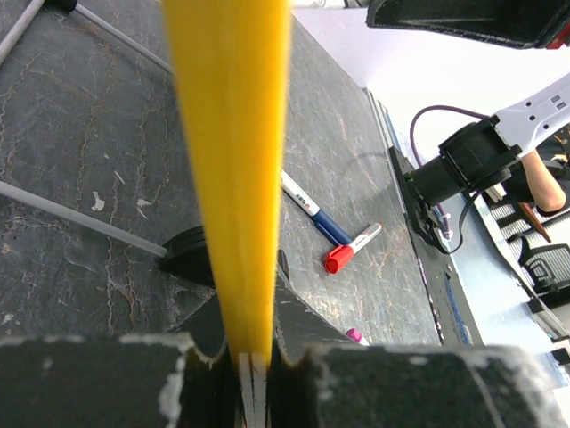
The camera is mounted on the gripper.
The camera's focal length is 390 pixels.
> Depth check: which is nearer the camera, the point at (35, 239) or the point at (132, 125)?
point at (35, 239)
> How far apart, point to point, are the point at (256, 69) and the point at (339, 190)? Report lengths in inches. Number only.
14.8
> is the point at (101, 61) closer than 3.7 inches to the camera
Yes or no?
No
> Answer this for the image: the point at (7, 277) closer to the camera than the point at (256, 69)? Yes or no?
No
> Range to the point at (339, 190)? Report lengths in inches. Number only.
16.0
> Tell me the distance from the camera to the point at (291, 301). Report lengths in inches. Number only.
3.9
